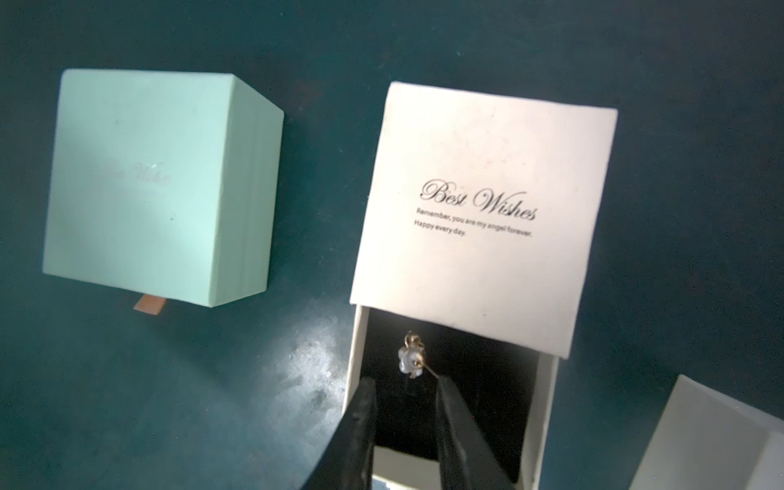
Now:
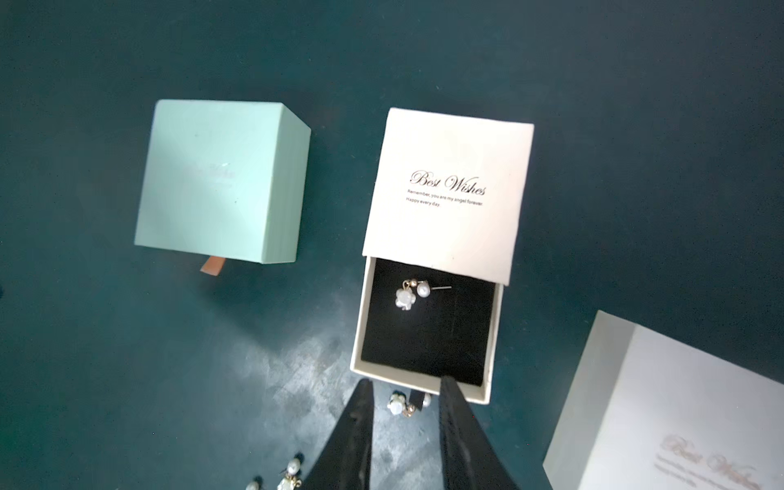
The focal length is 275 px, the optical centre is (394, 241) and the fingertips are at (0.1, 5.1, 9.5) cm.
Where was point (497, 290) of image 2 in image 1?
[550, 364]
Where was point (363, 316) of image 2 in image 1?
[352, 381]
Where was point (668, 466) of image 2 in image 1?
out of view
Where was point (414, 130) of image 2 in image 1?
[426, 117]
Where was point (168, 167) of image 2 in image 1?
[80, 167]
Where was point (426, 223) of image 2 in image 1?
[444, 259]
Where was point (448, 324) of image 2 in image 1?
[472, 396]
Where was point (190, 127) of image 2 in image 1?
[108, 109]
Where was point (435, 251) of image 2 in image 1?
[457, 302]
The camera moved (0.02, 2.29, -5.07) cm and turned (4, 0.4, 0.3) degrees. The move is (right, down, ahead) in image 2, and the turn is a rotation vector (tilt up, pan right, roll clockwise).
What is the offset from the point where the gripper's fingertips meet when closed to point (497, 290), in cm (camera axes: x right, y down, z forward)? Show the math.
Match in image 1: (550, 364)
Lens distortion: small
Corrected for the turn = (550, 364) rotated by (-4, -0.4, -0.3) degrees = (554, 386)
Disparity in y = 386 - 290 = 96 px
Pixels from centre = 386 - 241 = 145 px
Depth = (focal length · move down - pixels from centre · move ahead) / disparity = (275 · 2.29 - 145 · (-5.07)) / 96 = (629.75 - (-735.15)) / 96 = 1364.9 / 96 = 14.2 cm
Right of the camera ≈ 5.3 cm
Down from the camera ≈ 2.3 cm
Offset = (right, down, depth) - fingertips = (5.3, 2.3, 14.2) - (0.1, 5.1, 9.5) = (5.2, -2.8, 4.7) cm
Between the fingers? no
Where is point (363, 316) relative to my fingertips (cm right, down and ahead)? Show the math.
Match in image 1: (352, 381)
Lens distortion: small
Corrected for the turn = (352, 381) rotated by (-4, -0.4, -0.3) degrees = (349, 407)
Disparity in y = 407 - 316 = 91 px
Pixels from centre = 407 - 241 = 166 px
Depth = (focal length · move down - pixels from centre · move ahead) / disparity = (275 · 2.29 - 166 · (-5.07)) / 91 = (629.75 - (-841.62)) / 91 = 1471.37 / 91 = 16.2 cm
Right of the camera ≈ -1.8 cm
Down from the camera ≈ 4.1 cm
Offset = (right, down, depth) - fingertips = (-1.8, 4.1, 16.2) - (0.1, 5.1, 9.5) = (-1.9, -1.0, 6.7) cm
Between the fingers? no
